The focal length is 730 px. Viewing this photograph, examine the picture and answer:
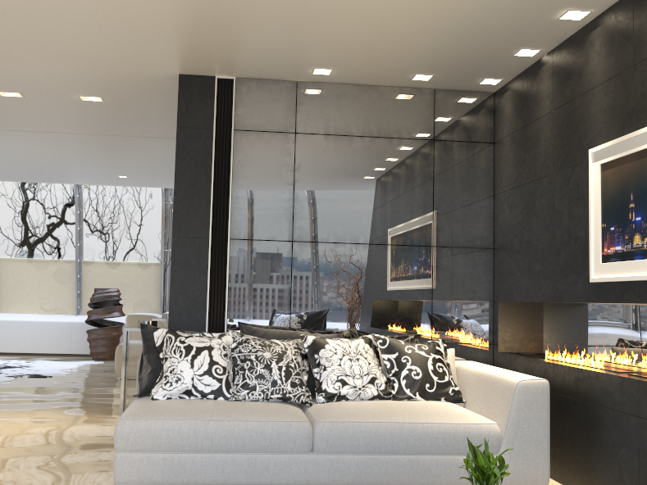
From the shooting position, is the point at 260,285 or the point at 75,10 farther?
the point at 260,285

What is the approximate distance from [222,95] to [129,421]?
2767 mm

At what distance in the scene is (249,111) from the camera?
19.1 feet

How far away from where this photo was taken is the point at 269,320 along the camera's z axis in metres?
5.71

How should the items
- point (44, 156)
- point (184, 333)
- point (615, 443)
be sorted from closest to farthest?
point (615, 443) < point (184, 333) < point (44, 156)

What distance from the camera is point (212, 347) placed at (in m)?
4.89

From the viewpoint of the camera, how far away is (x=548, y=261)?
5.03 metres

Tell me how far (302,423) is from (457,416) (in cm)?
98

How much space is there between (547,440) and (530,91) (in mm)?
2488

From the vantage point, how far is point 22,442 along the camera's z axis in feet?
17.6

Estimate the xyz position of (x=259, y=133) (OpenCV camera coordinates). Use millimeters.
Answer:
(-514, -872, 5810)

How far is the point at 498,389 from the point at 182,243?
2.58 meters

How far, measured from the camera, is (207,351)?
4.85m

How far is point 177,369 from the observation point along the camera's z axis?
15.6 feet

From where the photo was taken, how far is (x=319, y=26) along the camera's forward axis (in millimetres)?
4714

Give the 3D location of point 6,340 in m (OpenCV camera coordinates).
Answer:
(-5.58, 1.73, 12.57)

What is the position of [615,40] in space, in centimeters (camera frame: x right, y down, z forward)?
(168, -117, 428)

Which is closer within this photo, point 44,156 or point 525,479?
point 525,479

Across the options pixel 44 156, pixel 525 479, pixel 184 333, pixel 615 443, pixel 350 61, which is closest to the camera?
pixel 615 443

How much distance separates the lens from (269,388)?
478 cm

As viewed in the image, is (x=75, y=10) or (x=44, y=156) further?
(x=44, y=156)

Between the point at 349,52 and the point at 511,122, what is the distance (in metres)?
1.45

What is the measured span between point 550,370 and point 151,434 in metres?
2.64
